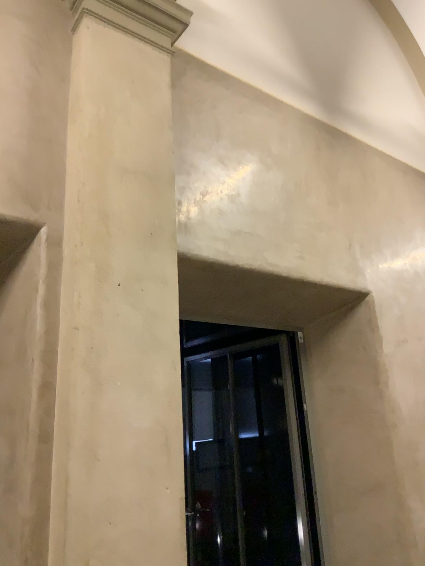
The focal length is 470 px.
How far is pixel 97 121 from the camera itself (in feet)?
7.79

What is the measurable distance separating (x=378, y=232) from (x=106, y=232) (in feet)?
8.79

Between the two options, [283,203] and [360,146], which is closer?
[283,203]

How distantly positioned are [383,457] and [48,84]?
3.27 meters

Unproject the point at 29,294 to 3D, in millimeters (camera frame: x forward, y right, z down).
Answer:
(2219, -864, 81)

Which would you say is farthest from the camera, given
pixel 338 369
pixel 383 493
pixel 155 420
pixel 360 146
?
pixel 360 146

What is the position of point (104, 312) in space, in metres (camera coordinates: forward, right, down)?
(2.10, -0.48, 0.16)

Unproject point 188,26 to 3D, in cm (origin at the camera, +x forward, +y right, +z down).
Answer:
(331, -17, -177)

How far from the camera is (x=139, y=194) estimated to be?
2.39m

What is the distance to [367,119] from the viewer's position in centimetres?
453

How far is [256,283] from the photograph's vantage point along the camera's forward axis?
10.3 feet

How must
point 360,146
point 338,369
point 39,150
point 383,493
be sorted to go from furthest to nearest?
point 360,146, point 338,369, point 383,493, point 39,150

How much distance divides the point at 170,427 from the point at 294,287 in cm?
157

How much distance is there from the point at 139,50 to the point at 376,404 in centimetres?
290

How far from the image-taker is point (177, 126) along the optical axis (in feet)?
9.78

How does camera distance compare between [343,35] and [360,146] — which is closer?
[360,146]

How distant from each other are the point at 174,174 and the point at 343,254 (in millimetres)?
1563

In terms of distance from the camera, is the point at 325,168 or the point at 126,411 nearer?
the point at 126,411

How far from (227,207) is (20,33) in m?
1.50

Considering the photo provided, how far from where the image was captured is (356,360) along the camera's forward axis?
12.1ft

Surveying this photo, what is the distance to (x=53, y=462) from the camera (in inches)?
74.4

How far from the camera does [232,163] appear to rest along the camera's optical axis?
3201mm

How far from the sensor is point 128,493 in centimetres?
193
